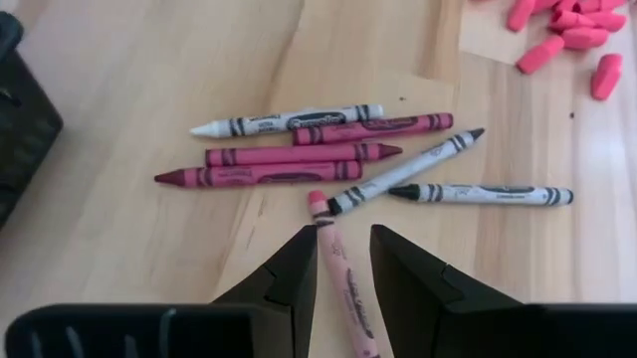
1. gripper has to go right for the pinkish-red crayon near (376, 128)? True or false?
true
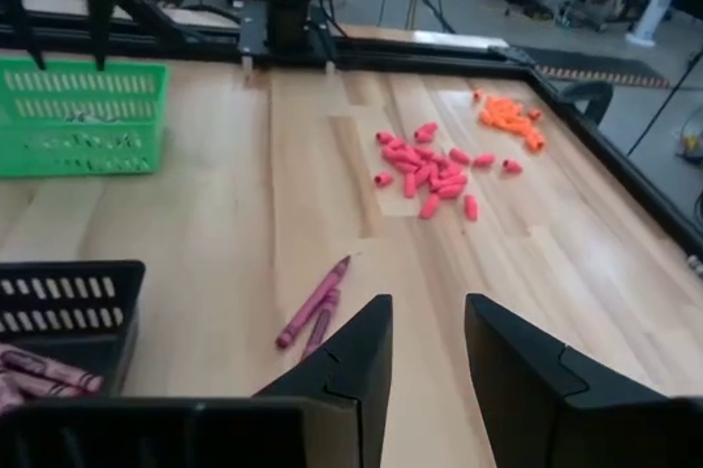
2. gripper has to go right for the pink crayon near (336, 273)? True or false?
false
